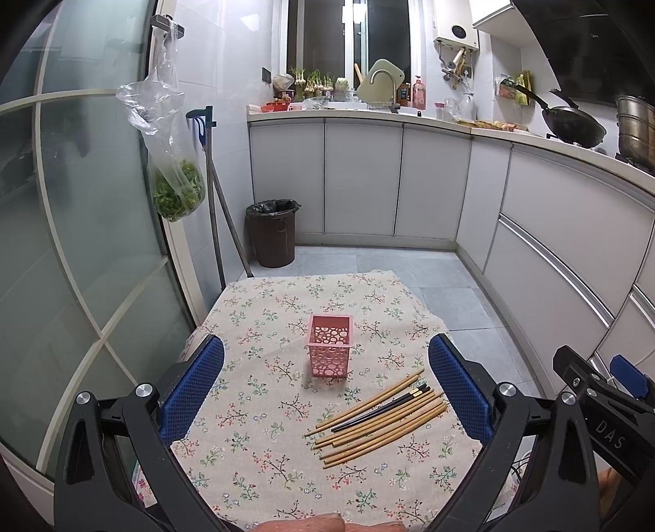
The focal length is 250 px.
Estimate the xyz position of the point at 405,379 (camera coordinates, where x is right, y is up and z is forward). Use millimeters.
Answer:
(151, -217, 437)

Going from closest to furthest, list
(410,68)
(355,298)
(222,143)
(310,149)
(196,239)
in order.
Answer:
(355,298) < (196,239) < (222,143) < (310,149) < (410,68)

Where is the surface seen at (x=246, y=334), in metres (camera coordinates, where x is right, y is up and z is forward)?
(-0.186, -0.155, 0.544)

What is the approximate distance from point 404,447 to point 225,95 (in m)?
1.282

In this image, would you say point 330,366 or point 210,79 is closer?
point 330,366

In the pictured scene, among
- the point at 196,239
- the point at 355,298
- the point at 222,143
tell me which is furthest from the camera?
the point at 222,143

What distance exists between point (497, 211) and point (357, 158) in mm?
749

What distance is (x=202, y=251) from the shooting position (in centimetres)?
84.9

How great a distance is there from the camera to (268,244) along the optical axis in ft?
4.060

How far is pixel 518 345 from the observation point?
0.785 m

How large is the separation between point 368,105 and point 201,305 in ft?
5.200

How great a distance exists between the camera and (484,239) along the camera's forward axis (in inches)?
42.35

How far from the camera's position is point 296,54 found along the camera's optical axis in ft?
4.715

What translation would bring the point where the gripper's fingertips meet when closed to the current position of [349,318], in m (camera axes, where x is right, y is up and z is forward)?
(0.041, -0.058, 0.323)

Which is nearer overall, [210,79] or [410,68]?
[210,79]

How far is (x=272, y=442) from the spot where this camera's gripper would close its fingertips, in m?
0.334

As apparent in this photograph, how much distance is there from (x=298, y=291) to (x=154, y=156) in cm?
48.7

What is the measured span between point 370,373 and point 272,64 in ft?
6.247

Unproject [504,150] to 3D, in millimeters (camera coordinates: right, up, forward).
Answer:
(786, 519, 829)

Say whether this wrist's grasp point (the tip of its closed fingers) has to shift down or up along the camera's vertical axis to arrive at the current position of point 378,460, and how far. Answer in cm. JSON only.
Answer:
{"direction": "down", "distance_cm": 26.9}

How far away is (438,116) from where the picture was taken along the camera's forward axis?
1.460m

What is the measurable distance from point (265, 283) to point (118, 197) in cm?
47.0

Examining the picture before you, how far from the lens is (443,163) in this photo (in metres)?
1.195

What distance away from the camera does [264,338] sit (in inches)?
21.10

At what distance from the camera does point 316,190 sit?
1.333m

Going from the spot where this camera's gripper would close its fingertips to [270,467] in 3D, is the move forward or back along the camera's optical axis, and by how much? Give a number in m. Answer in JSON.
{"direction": "forward", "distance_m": 0.161}

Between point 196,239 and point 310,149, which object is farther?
point 310,149
